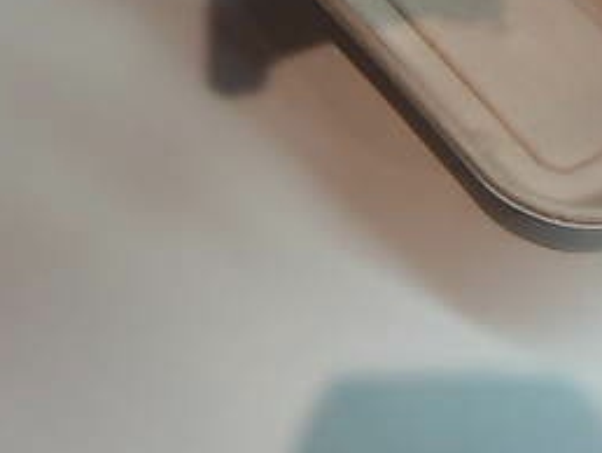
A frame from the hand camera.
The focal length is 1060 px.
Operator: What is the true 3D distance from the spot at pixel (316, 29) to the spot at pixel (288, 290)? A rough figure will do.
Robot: Taking depth into account, the spot at pixel (316, 29) and the spot at pixel (288, 290) are 92 mm apart.
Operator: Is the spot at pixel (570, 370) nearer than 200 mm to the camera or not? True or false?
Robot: false
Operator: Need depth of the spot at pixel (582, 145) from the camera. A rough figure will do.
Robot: Looking through the camera, the spot at pixel (582, 145) is about 338 mm away.
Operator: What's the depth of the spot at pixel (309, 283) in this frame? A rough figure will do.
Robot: The estimated depth of the spot at pixel (309, 283) from the camera is 335 mm.
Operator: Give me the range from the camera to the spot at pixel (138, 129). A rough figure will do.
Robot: Along the camera's viewing axis, the spot at pixel (138, 129) is 357 mm out.
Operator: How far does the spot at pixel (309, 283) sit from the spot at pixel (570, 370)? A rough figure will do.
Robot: The segment joining the spot at pixel (570, 370) and the spot at pixel (309, 283) has a length of 84 mm.
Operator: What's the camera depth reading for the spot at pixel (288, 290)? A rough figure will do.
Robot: In camera coordinates, the spot at pixel (288, 290) has a depth of 335 mm.
